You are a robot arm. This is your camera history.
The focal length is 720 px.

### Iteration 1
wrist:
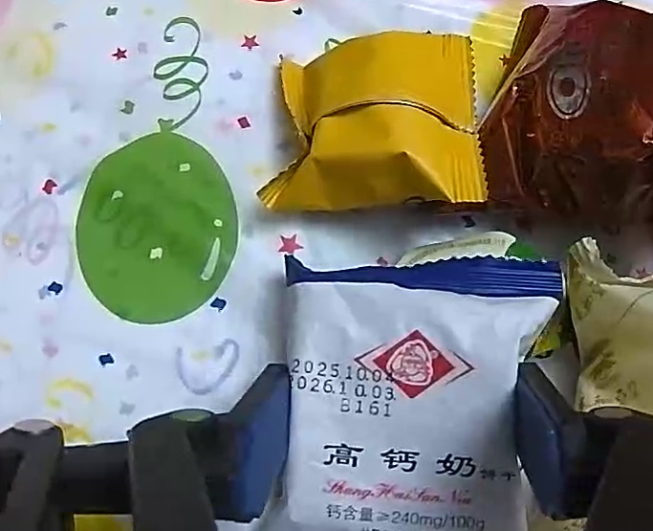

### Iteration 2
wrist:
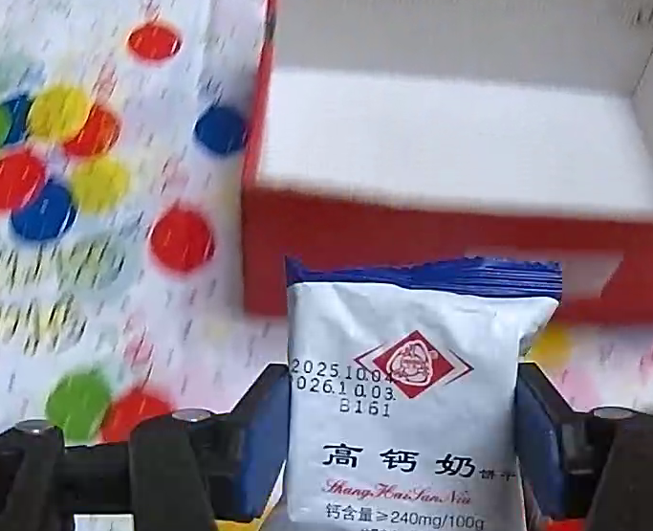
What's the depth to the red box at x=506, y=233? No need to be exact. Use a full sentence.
By my estimate, the red box at x=506, y=233 is 31 cm from the camera.
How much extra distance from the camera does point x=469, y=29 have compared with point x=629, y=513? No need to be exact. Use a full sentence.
Relative to the camera, point x=469, y=29 is deeper than point x=629, y=513 by 39 cm.
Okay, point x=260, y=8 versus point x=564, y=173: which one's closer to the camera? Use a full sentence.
Weighing point x=260, y=8 against point x=564, y=173 for camera distance, the nearer is point x=564, y=173.
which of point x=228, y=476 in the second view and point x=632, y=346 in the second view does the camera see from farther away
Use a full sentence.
Between point x=228, y=476 in the second view and point x=632, y=346 in the second view, the more distant from the lens is point x=632, y=346 in the second view.
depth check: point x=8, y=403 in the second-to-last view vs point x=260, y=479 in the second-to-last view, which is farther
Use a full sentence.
Of point x=8, y=403 in the second-to-last view and point x=260, y=479 in the second-to-last view, the camera is farther from point x=8, y=403 in the second-to-last view.
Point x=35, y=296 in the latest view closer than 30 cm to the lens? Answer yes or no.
No
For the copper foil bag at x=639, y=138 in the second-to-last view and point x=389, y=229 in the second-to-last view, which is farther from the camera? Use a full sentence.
Out of the copper foil bag at x=639, y=138 in the second-to-last view and point x=389, y=229 in the second-to-last view, the one further from the camera is point x=389, y=229 in the second-to-last view.
